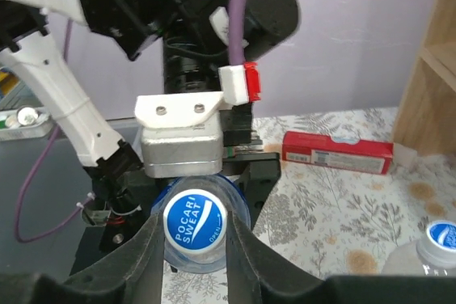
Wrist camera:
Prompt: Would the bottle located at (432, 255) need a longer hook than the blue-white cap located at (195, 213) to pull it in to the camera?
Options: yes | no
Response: yes

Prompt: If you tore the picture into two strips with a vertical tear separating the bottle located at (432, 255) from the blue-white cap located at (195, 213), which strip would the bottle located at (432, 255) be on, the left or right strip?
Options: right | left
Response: right

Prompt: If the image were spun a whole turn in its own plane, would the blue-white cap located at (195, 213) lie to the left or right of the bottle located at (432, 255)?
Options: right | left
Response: left

